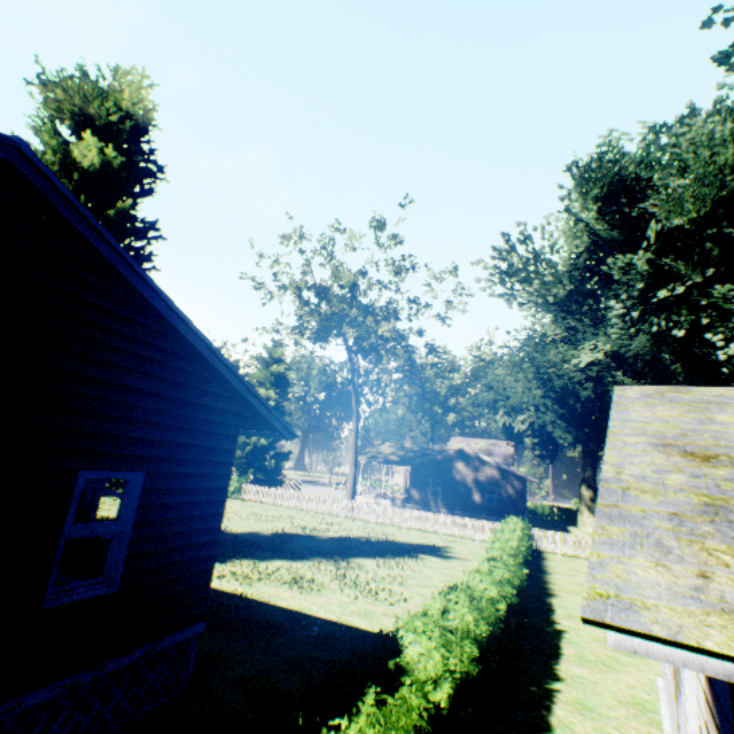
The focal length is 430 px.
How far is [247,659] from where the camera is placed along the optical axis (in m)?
8.90

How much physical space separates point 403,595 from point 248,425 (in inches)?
380

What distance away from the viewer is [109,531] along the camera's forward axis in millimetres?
5847

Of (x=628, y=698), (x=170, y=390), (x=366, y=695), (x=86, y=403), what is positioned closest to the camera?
(x=366, y=695)

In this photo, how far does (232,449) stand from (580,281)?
51.4 ft

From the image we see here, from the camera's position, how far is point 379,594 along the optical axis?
14620 mm

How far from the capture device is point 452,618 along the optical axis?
772 cm

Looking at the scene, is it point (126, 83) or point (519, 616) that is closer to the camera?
point (519, 616)

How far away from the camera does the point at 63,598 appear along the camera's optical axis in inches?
211

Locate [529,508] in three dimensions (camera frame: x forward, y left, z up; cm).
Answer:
(5957, -2191, -1904)

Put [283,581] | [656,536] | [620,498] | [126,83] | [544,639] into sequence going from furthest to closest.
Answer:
[126,83] → [283,581] → [544,639] → [620,498] → [656,536]

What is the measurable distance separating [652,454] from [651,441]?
0.48 metres

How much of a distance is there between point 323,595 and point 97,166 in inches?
747

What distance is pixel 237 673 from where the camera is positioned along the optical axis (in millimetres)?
8328

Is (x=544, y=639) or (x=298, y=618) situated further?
(x=544, y=639)

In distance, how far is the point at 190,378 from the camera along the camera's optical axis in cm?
715

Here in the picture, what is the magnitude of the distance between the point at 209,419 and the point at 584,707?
9.15 meters

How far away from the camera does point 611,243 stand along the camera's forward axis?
17.4m

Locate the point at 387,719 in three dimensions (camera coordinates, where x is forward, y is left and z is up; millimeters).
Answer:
(4489, -196, -3553)

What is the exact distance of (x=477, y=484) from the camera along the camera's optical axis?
39326mm

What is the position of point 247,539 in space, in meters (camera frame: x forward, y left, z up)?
(20.52, 5.73, -8.11)

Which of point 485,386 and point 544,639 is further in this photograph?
point 485,386

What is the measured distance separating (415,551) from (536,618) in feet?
31.5
